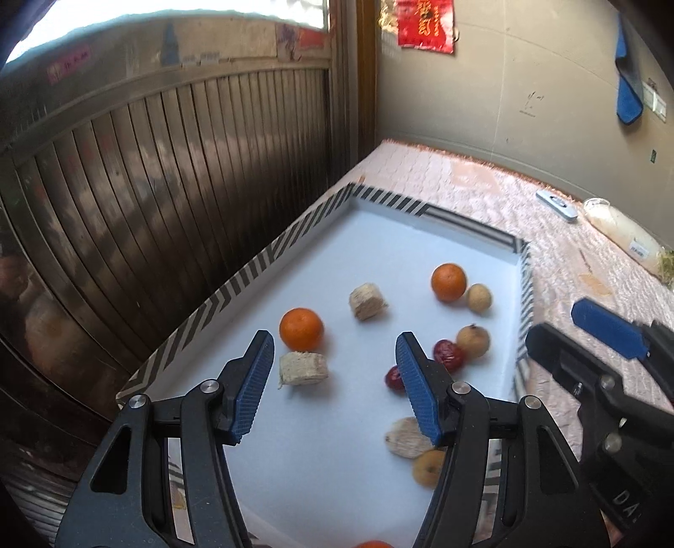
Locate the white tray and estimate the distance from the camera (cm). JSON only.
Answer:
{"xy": [421, 244], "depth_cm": 27.2}

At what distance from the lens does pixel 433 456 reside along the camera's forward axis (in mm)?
111

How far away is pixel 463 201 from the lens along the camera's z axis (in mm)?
355

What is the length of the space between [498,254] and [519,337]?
0.392 ft

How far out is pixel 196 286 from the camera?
1.076 ft

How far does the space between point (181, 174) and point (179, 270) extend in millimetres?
121

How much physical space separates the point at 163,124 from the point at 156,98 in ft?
0.110

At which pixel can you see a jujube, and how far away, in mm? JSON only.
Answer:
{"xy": [448, 355], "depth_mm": 160}

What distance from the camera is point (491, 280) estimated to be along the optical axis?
23.1cm

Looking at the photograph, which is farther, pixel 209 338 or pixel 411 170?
pixel 411 170

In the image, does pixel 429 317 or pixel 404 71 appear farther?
pixel 404 71

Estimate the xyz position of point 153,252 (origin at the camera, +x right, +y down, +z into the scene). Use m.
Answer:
(-0.206, -0.027, 0.246)

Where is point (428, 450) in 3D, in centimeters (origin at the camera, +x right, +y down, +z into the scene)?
(5.5, 10.1, 11.8)

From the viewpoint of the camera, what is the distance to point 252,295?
0.218 metres

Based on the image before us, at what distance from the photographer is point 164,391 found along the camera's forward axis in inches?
5.93

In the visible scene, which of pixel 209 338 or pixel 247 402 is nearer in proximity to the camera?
pixel 247 402

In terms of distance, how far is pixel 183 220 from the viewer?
0.911ft

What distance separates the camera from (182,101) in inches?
8.26

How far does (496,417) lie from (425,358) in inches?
1.49
